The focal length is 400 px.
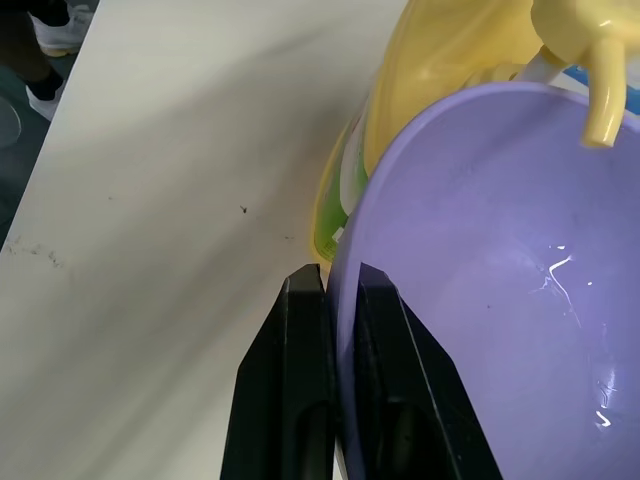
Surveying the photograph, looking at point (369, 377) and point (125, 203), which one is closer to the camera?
point (369, 377)

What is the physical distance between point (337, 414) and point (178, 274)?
22.5cm

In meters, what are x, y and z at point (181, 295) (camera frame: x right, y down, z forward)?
(-0.090, 0.038, 0.267)

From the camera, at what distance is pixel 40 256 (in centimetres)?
25.3

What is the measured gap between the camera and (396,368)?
0.06 meters

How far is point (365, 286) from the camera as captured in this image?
7.5 centimetres

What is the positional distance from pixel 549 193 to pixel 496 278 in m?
0.03

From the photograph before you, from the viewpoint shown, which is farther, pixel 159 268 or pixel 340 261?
pixel 159 268

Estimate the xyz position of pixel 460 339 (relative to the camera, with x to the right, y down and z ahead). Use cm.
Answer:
(4.9, 3.3, 13.1)

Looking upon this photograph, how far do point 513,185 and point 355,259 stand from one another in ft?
0.28

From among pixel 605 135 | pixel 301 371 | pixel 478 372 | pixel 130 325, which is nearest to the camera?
pixel 301 371

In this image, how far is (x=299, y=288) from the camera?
7.5cm

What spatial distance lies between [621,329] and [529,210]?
0.188ft

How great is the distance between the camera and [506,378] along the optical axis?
13.4 cm

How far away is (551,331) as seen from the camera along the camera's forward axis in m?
0.14

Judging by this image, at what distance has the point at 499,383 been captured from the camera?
133 mm

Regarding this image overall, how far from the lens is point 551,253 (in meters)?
0.14

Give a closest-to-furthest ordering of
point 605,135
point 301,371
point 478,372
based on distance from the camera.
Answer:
point 301,371
point 605,135
point 478,372

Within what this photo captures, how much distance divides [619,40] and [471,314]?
0.09 metres

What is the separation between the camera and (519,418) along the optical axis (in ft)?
0.43

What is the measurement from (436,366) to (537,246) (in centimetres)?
10.2

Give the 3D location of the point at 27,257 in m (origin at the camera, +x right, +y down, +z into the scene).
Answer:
(-0.184, 0.012, 0.251)

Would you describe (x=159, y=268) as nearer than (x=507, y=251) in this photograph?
No
